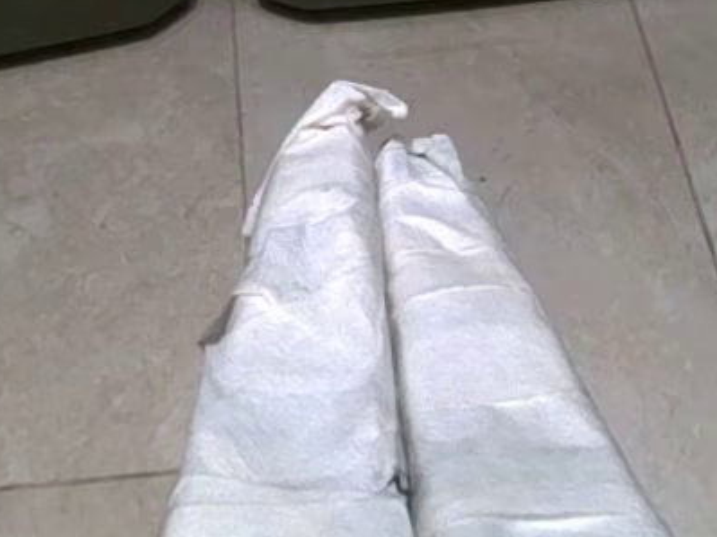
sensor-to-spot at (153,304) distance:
854 millimeters
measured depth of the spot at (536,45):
971 millimeters
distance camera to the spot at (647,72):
952 millimeters
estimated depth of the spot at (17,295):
859 millimeters
